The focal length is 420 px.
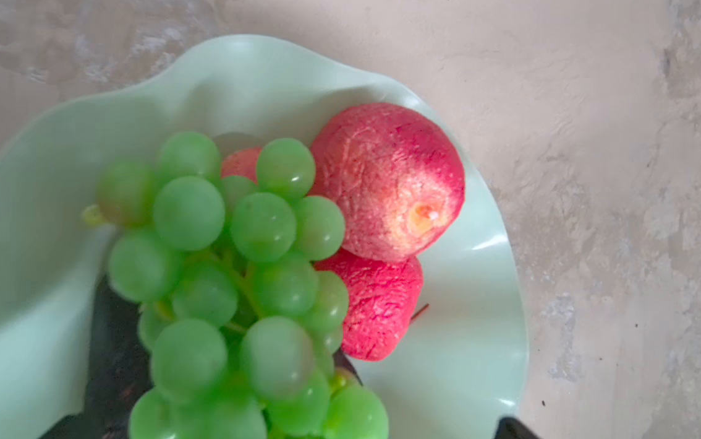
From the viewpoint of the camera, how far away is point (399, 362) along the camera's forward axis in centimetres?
22.6

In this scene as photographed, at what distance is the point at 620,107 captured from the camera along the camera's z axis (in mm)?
342

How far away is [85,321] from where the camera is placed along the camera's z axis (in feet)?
0.48

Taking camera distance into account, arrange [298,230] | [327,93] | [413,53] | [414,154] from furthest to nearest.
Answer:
1. [413,53]
2. [327,93]
3. [414,154]
4. [298,230]

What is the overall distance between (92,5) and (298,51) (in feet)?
0.35

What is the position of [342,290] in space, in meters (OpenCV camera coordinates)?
(-0.004, 0.022, 0.141)

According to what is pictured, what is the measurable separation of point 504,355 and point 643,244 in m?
0.21

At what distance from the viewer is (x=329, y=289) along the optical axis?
0.14m

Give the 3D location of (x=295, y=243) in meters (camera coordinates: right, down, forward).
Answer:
(-0.018, 0.007, 0.125)

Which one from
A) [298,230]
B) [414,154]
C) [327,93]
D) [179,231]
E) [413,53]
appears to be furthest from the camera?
[413,53]

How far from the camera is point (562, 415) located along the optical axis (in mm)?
309

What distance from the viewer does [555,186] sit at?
310 mm

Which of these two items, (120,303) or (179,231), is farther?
(120,303)

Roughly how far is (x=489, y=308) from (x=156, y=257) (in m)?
0.16

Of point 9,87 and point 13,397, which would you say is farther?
point 9,87

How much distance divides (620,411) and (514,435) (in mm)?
302

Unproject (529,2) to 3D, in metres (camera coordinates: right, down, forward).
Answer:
(0.119, -0.139, 0.301)

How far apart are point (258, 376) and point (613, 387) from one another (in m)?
0.32

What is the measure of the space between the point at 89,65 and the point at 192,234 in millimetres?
125

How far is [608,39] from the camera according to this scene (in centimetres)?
33.7

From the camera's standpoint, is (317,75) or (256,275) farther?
(317,75)

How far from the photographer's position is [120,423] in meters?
0.13

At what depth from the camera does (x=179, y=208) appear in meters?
0.10
